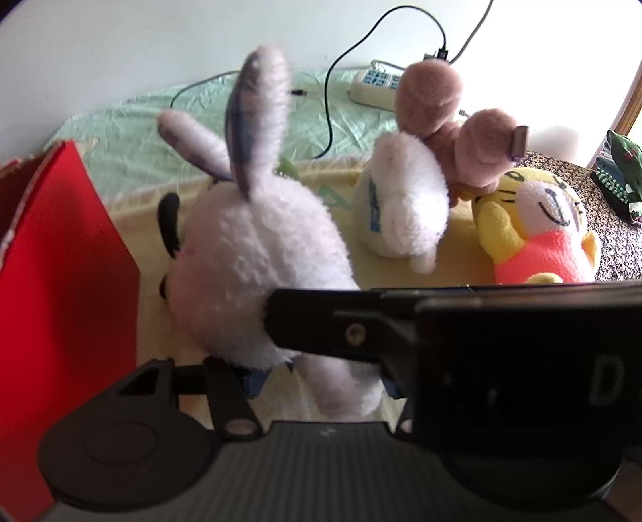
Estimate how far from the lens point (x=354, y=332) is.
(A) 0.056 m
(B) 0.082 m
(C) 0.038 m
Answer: B
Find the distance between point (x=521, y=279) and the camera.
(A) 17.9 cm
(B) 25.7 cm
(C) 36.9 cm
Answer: A
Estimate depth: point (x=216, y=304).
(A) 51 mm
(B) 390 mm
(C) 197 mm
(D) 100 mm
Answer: D
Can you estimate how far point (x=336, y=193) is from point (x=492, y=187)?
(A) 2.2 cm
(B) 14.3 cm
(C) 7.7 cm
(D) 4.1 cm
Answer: B
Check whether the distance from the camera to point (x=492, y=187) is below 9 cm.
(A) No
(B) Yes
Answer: A
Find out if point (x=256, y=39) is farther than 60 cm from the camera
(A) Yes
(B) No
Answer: B
